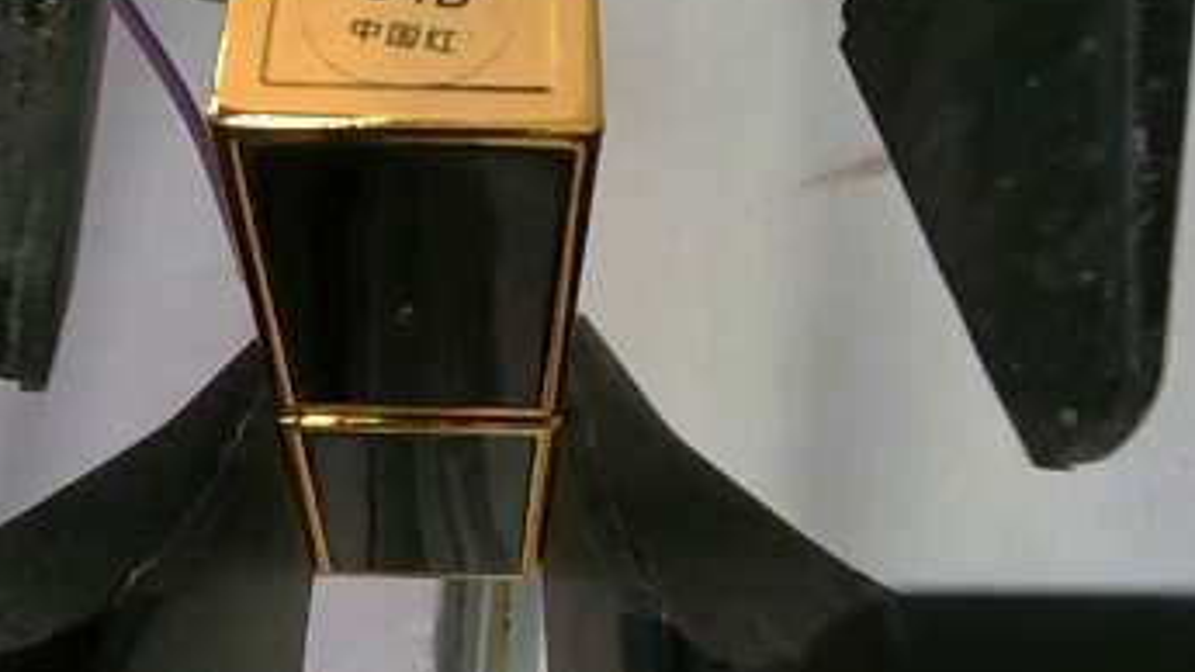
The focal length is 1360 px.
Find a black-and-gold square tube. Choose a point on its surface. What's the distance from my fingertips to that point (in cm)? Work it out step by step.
Where the fingertips would meet: pixel (438, 342), depth ≈ 14.9 cm
Black-and-gold square tube: pixel (406, 109), depth ≈ 7.9 cm
Forward = object depth - fingertip depth = 7.9 - 14.9 = -7.0 cm
Right of the fingertips ≈ 0.1 cm
Down from the fingertips ≈ -2.1 cm
Straight-line distance = sqrt(forward^2 + right^2 + down^2) = sqrt((-7.0)^2 + 0.1^2 + (-2.1)^2) = 7.3 cm
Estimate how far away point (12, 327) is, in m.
0.096
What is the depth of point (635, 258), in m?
0.422
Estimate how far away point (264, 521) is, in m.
0.102
